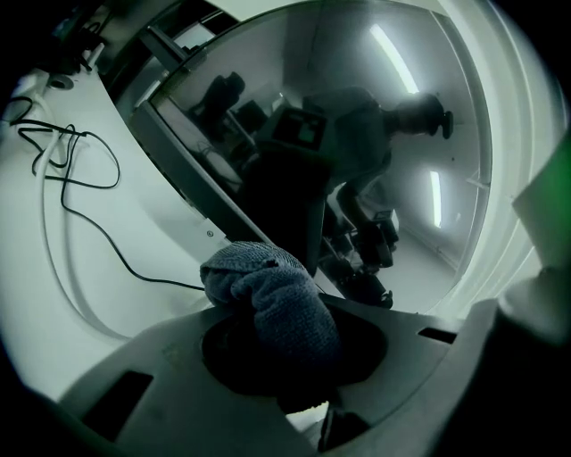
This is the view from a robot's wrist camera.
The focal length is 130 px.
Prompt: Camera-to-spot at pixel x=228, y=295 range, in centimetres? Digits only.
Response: 10.6

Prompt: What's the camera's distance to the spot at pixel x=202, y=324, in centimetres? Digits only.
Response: 6.8

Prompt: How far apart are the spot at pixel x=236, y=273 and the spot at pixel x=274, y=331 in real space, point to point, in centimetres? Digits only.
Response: 5.5

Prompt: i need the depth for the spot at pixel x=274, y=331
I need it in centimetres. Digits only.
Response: 7.4

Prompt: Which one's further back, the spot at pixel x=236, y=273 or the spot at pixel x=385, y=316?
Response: spot at pixel x=236, y=273

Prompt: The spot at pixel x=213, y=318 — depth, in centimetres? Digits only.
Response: 7.7

